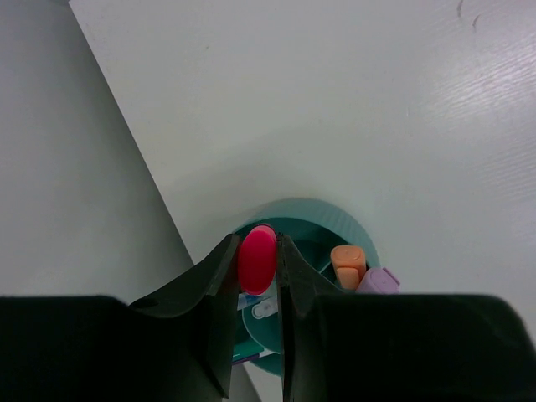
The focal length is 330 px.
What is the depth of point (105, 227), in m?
0.412
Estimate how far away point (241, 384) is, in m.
0.428
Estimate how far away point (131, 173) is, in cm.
47.9
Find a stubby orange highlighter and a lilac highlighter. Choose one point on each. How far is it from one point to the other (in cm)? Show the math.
Stubby orange highlighter: at (348, 260), depth ~ 22.3 cm
Lilac highlighter: at (378, 280), depth ~ 20.5 cm
Offset in the image plane ~ 1.8 cm
Depth offset = 22.3 - 20.5 = 1.8 cm
Distance = sqrt(offset in the image plane**2 + depth offset**2) = sqrt(1.8**2 + 1.8**2) = 2.5 cm
